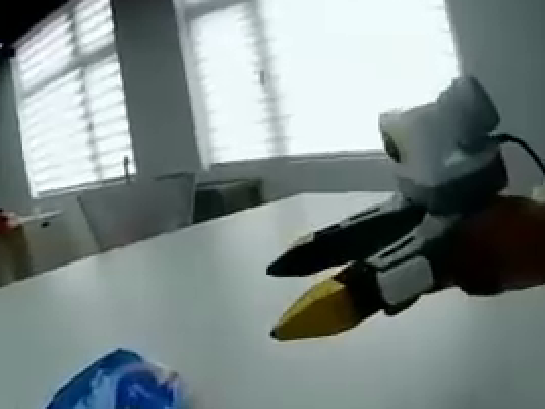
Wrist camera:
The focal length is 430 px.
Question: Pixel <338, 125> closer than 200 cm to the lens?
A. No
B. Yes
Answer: A. No

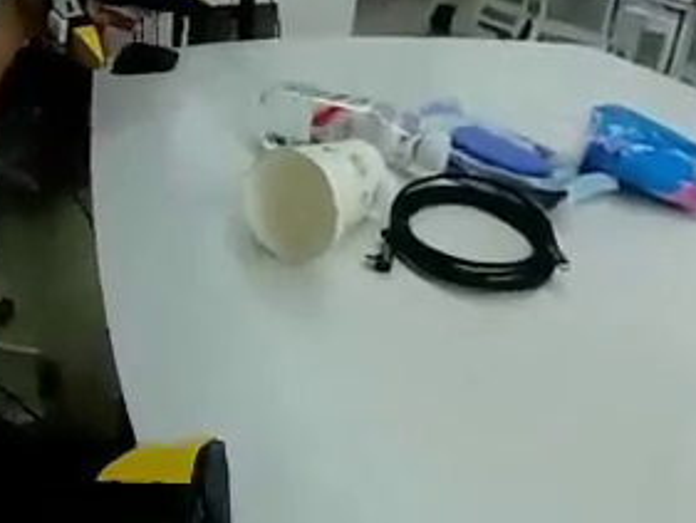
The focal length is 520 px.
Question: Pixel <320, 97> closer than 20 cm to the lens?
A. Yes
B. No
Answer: B. No

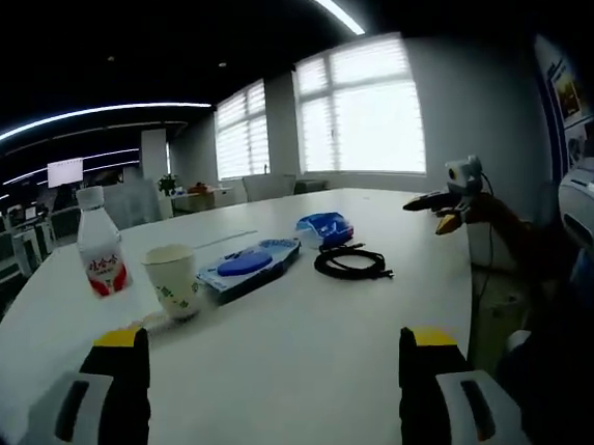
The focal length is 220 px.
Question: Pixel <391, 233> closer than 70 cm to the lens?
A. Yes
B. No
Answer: A. Yes

